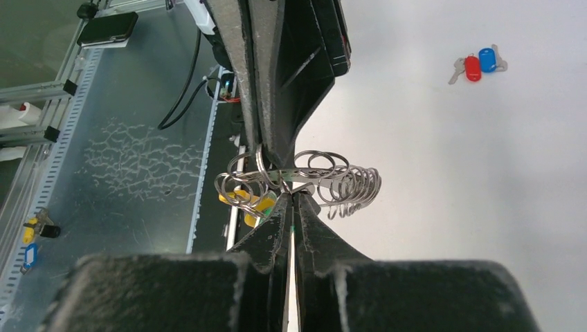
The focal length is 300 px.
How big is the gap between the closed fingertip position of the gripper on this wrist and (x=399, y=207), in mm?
312

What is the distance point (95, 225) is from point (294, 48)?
1.797 ft

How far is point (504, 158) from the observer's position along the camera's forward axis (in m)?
0.410

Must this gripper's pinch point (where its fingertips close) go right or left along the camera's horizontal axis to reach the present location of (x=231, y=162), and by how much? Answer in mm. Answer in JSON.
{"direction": "left", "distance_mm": 41}

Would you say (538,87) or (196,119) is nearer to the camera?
(538,87)

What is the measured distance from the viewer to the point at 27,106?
0.671 metres

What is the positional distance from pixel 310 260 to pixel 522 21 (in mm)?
607

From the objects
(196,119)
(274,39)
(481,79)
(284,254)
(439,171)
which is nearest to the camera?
(284,254)

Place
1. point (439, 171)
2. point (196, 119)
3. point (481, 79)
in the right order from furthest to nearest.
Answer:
1. point (196, 119)
2. point (481, 79)
3. point (439, 171)

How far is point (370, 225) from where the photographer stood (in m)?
0.422

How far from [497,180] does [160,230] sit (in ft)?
1.704

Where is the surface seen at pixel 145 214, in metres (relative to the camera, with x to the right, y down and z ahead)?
(-0.262, 0.085, 0.516)

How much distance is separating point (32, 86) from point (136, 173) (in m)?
0.446

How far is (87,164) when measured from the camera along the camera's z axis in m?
0.595

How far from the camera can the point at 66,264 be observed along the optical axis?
51.8 centimetres

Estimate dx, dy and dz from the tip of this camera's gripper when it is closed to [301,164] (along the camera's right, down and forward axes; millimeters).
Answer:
(10, -19, 335)

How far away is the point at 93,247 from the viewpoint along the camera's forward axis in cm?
51.8

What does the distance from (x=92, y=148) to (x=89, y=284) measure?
0.702 m

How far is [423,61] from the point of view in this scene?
19.60 inches

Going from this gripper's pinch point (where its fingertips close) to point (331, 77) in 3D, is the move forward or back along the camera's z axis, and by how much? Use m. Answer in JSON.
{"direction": "forward", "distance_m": 0.030}

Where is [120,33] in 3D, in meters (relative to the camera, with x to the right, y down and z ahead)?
(-0.419, -0.316, 0.702)

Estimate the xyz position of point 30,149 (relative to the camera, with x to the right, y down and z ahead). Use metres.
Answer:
(-0.592, -0.037, 0.655)

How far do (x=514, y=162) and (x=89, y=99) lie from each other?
82.4 centimetres

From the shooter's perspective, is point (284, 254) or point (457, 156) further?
point (457, 156)

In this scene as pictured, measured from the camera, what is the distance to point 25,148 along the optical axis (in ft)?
2.162

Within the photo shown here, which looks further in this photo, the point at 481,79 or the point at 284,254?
the point at 481,79

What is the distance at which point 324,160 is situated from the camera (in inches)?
18.75
